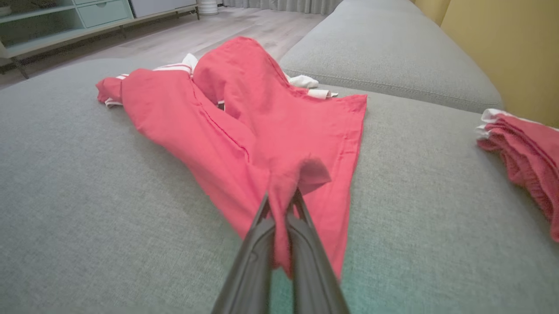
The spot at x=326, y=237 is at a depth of 14 centimeters.
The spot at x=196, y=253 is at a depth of 15 centimeters.
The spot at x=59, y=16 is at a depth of 148 centimeters.
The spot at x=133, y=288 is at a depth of 14 centimeters.
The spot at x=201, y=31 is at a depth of 216 centimeters.
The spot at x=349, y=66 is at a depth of 50 centimeters.
